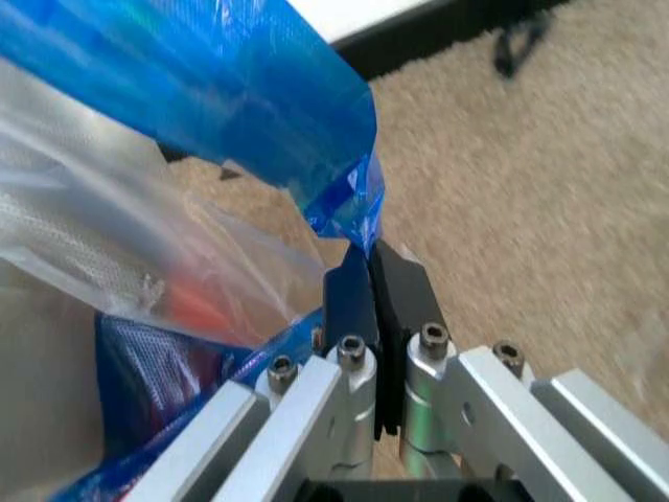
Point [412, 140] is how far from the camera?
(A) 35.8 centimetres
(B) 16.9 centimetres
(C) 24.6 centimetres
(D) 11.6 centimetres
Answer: (A)
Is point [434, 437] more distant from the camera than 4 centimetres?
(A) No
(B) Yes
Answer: (B)
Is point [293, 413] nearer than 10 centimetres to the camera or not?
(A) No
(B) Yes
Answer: (B)
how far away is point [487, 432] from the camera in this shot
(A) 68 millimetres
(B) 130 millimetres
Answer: (A)
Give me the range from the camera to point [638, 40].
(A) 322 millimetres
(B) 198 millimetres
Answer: (A)
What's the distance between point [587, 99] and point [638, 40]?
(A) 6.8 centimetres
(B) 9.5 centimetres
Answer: (A)
